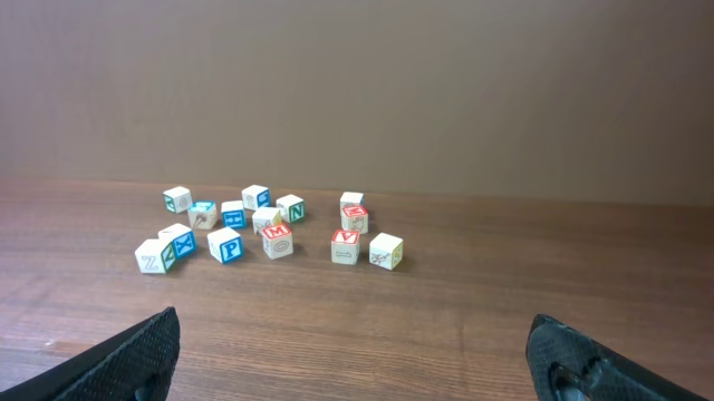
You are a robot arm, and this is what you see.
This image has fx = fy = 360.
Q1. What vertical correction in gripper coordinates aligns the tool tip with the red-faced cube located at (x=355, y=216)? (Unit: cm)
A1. 15.5 centimetres down.

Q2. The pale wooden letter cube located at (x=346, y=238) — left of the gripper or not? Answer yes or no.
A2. Yes

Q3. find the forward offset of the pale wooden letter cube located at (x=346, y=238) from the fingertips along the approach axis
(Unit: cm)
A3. Approx. 30.6 centimetres.

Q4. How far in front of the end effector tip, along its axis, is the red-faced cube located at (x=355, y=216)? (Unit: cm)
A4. 36.7 centimetres.

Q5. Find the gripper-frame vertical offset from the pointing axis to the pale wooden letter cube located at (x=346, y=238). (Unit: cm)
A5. 15.4 centimetres down.

